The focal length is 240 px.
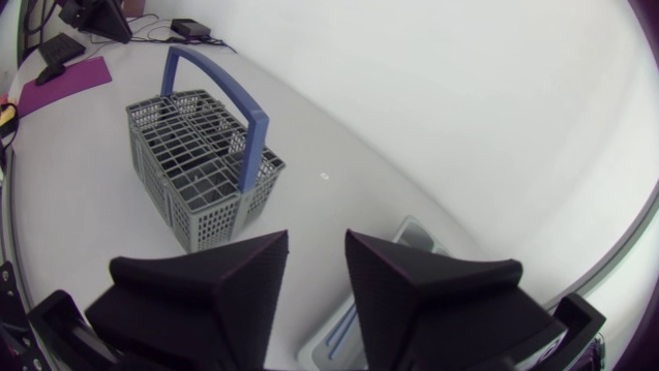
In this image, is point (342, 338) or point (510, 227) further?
point (510, 227)

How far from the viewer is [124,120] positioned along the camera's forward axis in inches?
13.54

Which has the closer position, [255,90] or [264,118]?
[264,118]

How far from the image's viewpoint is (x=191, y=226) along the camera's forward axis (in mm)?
206

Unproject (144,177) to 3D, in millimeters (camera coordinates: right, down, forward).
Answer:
(-265, -8, 261)

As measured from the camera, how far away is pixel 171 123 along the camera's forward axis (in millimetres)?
253

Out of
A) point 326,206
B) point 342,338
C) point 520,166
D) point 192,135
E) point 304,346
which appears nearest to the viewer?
point 304,346

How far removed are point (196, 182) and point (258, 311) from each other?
0.194 m

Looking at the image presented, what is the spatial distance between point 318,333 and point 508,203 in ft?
2.199

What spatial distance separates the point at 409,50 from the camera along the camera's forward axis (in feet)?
1.834

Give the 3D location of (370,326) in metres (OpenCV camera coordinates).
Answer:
(0.015, 0.050, 0.071)

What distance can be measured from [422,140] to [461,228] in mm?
315

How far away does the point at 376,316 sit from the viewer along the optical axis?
0.218 feet

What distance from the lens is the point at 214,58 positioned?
71.5cm

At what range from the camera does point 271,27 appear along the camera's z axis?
72.3 centimetres

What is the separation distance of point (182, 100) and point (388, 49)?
0.562m

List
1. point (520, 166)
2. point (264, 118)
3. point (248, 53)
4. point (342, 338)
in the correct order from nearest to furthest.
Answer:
point (264, 118), point (342, 338), point (520, 166), point (248, 53)

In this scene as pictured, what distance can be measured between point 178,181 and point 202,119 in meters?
0.120

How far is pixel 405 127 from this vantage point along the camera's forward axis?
66.6cm

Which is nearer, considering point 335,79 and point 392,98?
point 392,98

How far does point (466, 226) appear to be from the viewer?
2.239 feet

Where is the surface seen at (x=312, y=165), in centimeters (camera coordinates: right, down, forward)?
(-3.8, -4.5, 53.4)

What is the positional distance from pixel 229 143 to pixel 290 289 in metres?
0.219
